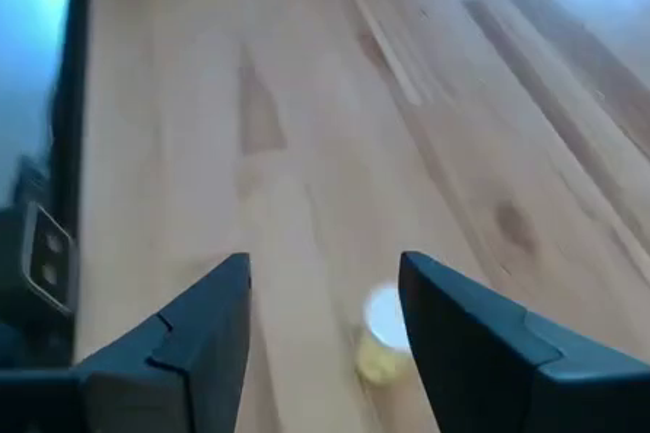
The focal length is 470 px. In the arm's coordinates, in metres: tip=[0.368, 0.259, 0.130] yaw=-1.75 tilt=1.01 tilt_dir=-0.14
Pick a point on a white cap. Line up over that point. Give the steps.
White cap: at (384, 318)
Spot straight below the gripper: (328, 408)
Gap right in the image ~ 0.022 m
Gap up in the image ~ 0.018 m
Image right, in the arm's axes = (cos(yaw), sin(yaw)) = (cos(-1.75), sin(-1.75)) = (-0.178, -0.984)
Image up, in the arm's axes = (-sin(yaw), cos(yaw)) = (0.984, -0.178)
Move = gap right * image right + gap up * image up = 0.022 * (-0.178, -0.984) + 0.018 * (0.984, -0.178) = (0.014, -0.025) m
New position = tip + move = (0.368, 0.259) + (0.014, -0.025) = (0.382, 0.234) m
Length of the move = sqrt(0.014**2 + (-0.025)**2) = 0.029 m
Lined up before the move (within 0.02 m)? 0.029 >= 0.02, so no
